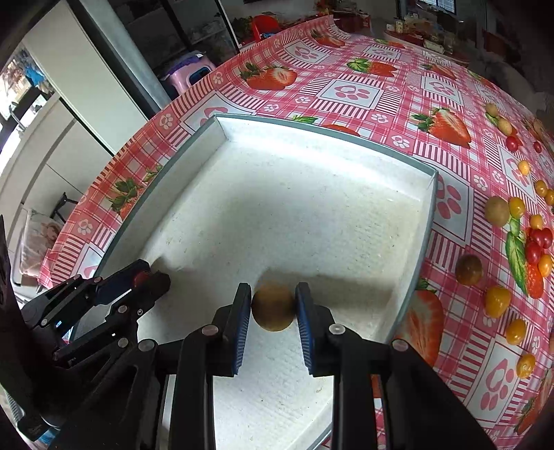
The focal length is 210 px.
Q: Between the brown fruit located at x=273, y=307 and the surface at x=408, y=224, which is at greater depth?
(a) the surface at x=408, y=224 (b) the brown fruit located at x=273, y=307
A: (a) the surface at x=408, y=224
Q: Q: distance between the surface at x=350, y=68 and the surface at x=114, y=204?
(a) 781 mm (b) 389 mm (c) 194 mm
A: (b) 389 mm
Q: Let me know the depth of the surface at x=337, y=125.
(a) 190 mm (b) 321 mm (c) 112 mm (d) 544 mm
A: (a) 190 mm
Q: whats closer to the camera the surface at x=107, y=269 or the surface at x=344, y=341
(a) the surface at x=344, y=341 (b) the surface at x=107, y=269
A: (a) the surface at x=344, y=341
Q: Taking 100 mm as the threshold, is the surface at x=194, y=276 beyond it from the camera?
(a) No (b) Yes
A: (b) Yes
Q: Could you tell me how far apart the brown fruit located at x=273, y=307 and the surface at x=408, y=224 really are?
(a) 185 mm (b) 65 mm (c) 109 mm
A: (c) 109 mm
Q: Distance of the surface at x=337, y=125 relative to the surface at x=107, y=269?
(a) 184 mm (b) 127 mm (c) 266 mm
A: (c) 266 mm
